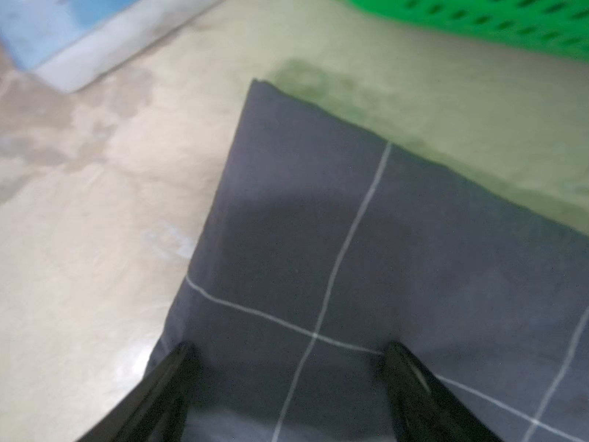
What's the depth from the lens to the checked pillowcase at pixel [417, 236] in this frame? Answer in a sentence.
Along the camera's viewing axis, the checked pillowcase at pixel [417, 236] is 3.8 in out.

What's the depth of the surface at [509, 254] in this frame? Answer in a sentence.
Along the camera's viewing axis, the surface at [509, 254] is 3.9 in out.

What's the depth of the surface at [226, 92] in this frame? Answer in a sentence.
Along the camera's viewing axis, the surface at [226, 92] is 3.7 in out.

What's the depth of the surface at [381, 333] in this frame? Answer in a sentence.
Along the camera's viewing axis, the surface at [381, 333] is 3.9 in out.

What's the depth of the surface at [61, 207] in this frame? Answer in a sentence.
Along the camera's viewing axis, the surface at [61, 207] is 3.7 in out.

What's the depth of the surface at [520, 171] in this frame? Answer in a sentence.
Along the camera's viewing axis, the surface at [520, 171] is 4.0 in out.

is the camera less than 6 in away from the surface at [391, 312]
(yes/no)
Yes.

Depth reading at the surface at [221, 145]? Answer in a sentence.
The surface at [221, 145] appears at a camera distance of 3.8 in.

